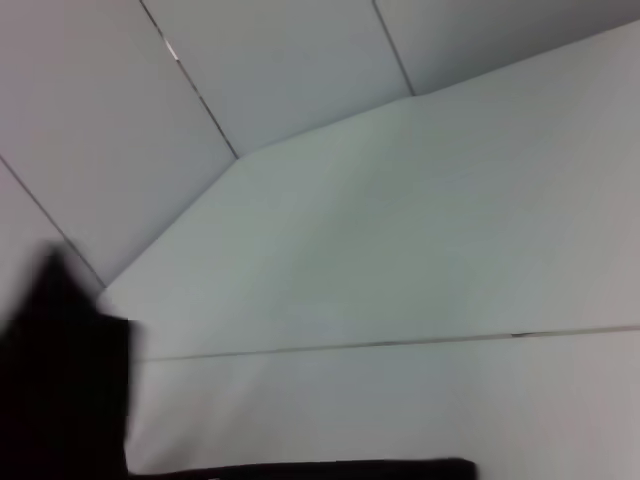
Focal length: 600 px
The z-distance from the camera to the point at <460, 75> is 94.4 cm.
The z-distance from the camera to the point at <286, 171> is 101.1 cm.
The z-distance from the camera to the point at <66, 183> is 95.0 cm.
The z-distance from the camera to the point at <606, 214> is 48.9 cm.
